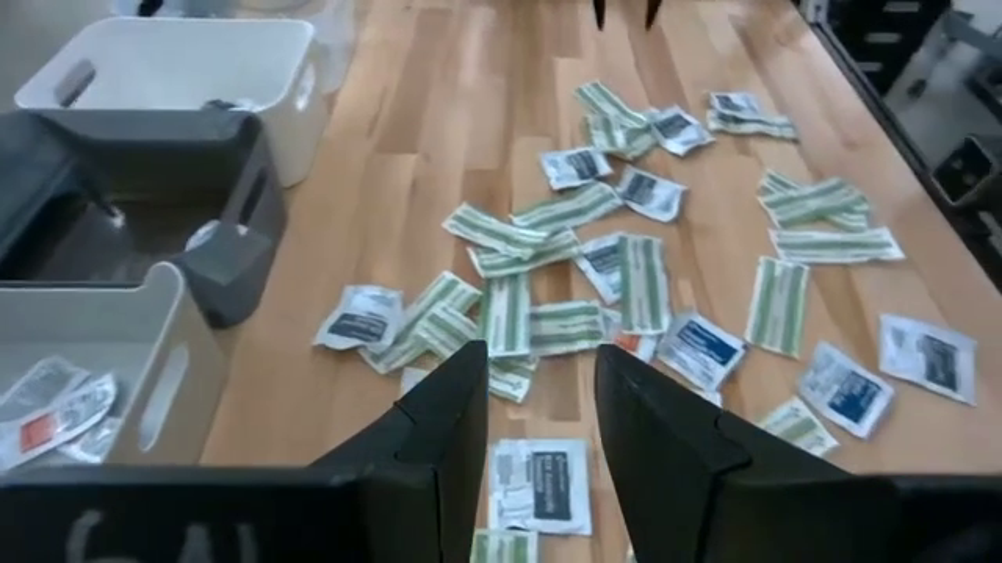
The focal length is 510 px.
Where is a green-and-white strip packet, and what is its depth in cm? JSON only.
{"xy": [645, 305], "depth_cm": 35.5}
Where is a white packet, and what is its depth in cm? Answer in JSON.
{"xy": [927, 352], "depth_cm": 33.4}
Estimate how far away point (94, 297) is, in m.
0.29
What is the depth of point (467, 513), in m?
0.08
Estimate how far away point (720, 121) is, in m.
0.49
